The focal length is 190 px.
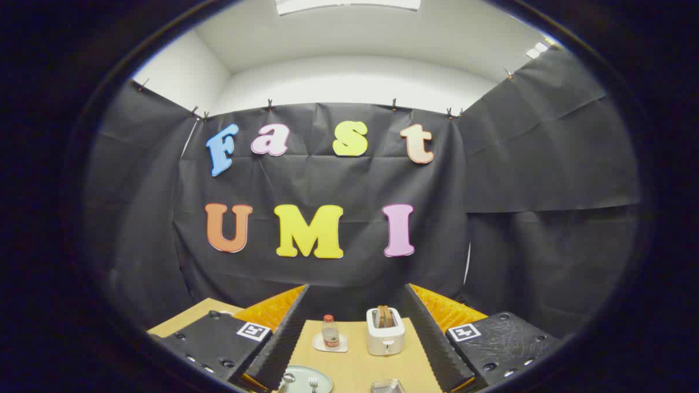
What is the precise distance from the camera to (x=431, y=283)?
2.784 feet

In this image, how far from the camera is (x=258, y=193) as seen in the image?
3.052 feet

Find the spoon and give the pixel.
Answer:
[289,377]

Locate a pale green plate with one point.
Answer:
(324,385)

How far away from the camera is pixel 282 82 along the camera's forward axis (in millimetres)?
1138

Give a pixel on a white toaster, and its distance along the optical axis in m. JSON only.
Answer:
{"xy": [385, 332], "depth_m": 0.437}

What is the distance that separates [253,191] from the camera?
930mm

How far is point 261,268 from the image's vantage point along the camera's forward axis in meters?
0.85

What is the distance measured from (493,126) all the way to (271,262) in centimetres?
139.7

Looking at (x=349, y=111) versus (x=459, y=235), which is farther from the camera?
(x=349, y=111)

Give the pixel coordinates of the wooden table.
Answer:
(356, 368)

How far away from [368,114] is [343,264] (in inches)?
39.73

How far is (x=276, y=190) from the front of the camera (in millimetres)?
942

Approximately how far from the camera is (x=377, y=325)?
0.50m

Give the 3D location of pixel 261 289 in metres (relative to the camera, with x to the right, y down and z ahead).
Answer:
(-0.493, 0.573, 0.814)

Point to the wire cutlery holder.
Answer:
[387,390]

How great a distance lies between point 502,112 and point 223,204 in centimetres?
157.7

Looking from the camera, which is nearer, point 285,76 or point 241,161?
point 241,161

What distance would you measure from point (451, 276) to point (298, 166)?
1093mm

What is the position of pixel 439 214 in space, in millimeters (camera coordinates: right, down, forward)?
(485, 108, 922)

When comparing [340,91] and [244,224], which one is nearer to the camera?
[244,224]

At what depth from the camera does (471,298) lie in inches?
27.62

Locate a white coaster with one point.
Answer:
[319,343]
